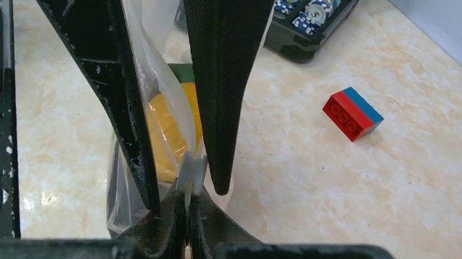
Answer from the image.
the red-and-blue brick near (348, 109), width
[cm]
6.8
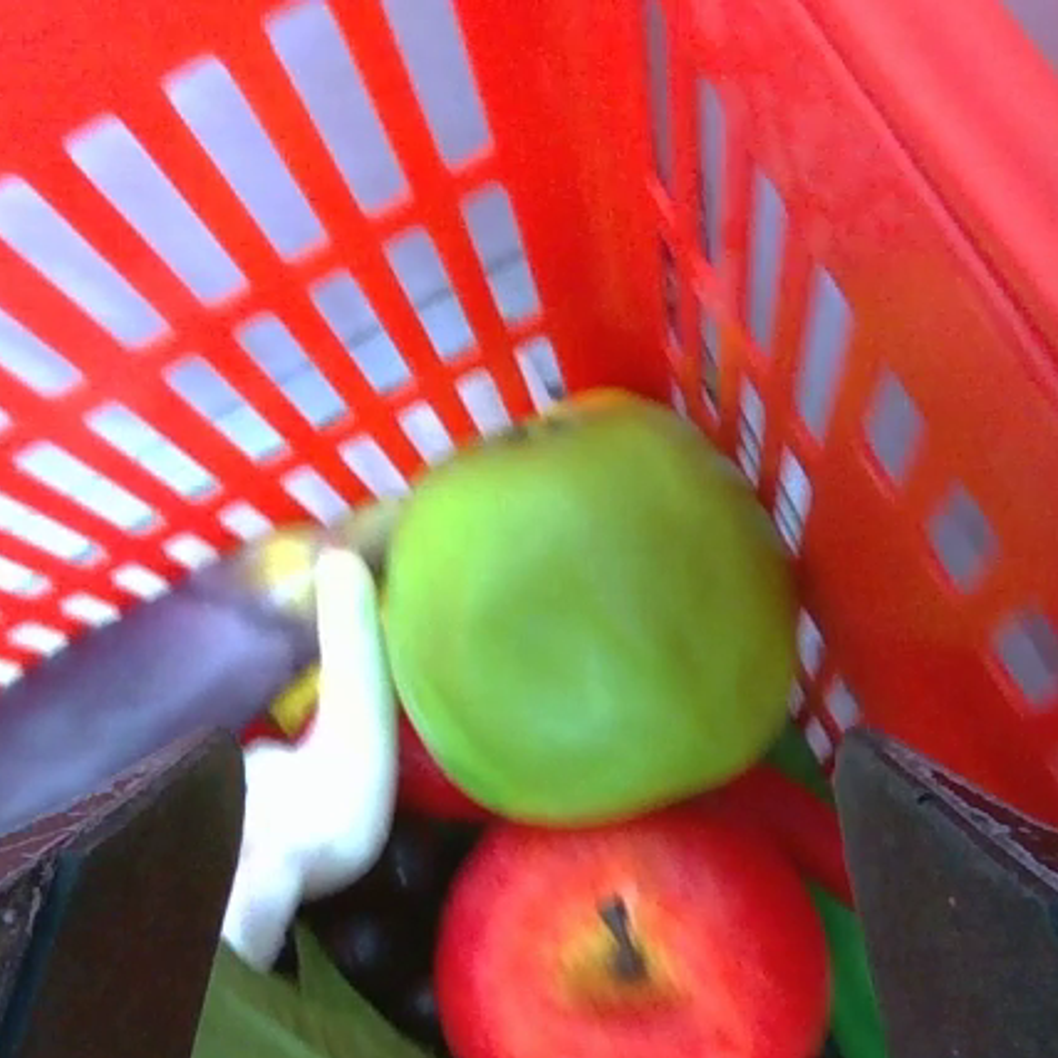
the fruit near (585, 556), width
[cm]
7.2
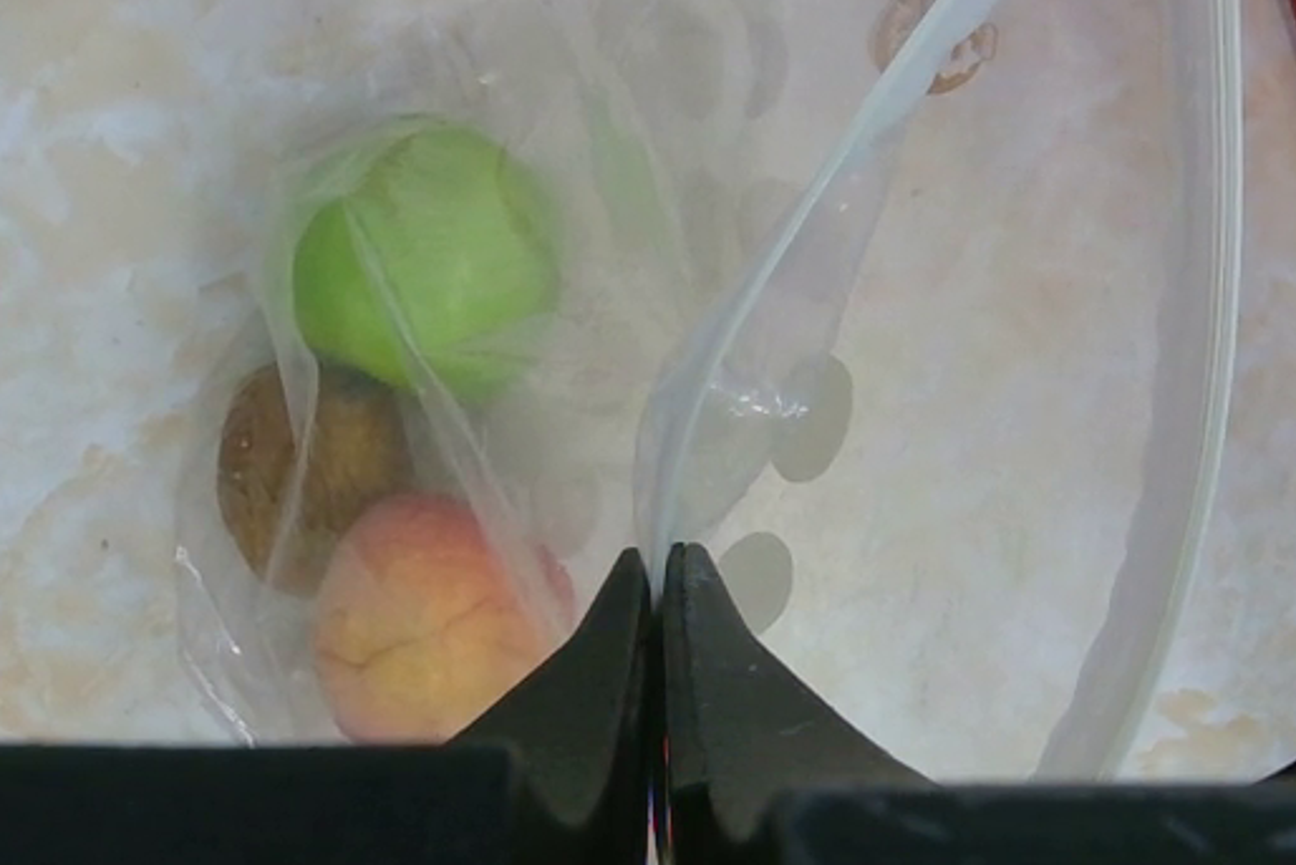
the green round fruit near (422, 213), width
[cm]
7.9
